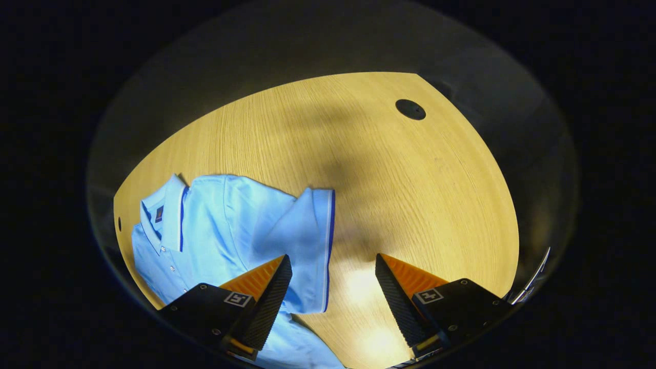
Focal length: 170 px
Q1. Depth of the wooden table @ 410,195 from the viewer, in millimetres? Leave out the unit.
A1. 165

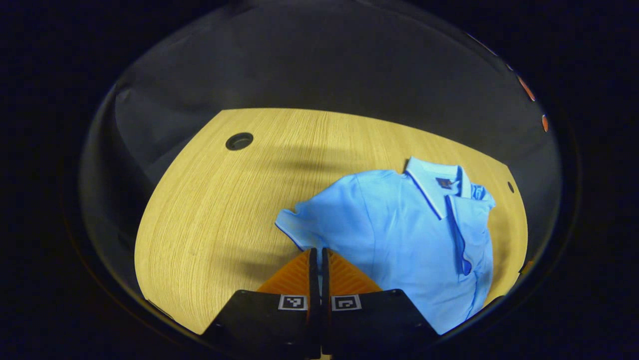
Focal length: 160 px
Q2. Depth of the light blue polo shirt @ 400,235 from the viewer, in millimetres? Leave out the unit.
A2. 171

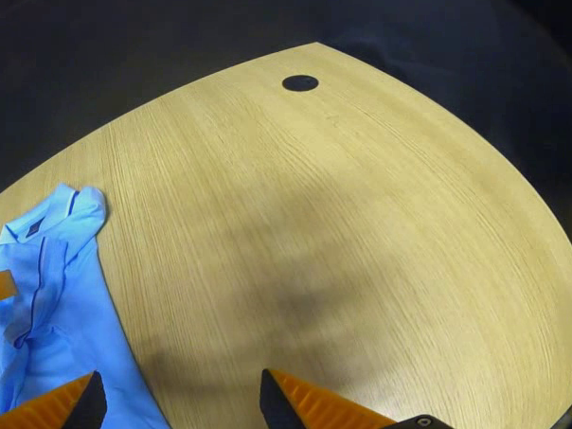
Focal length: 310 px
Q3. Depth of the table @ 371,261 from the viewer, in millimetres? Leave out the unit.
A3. 238

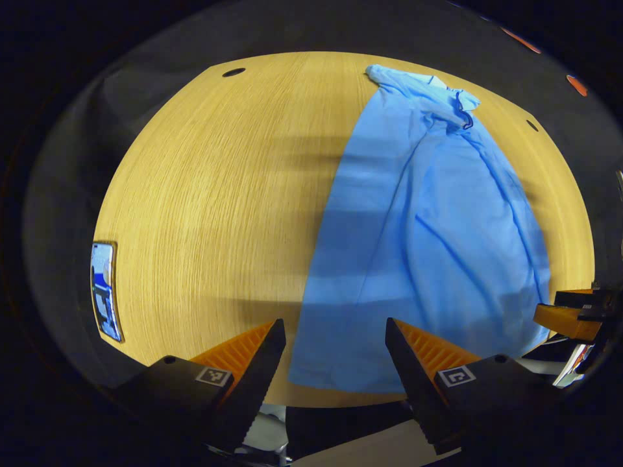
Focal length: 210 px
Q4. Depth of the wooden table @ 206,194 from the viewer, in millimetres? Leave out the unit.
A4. 210

